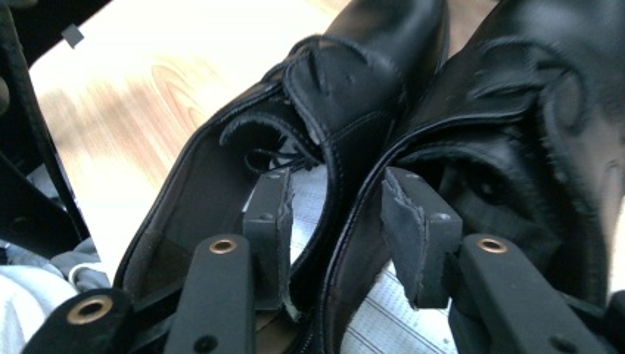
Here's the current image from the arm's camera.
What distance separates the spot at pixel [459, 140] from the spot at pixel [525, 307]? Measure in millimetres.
49 millimetres
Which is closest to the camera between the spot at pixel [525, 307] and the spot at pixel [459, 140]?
the spot at pixel [525, 307]
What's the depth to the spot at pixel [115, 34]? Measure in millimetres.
382 millimetres
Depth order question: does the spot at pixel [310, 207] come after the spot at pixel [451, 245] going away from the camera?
yes
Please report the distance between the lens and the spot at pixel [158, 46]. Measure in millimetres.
345 millimetres
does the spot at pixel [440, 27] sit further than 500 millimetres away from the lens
no
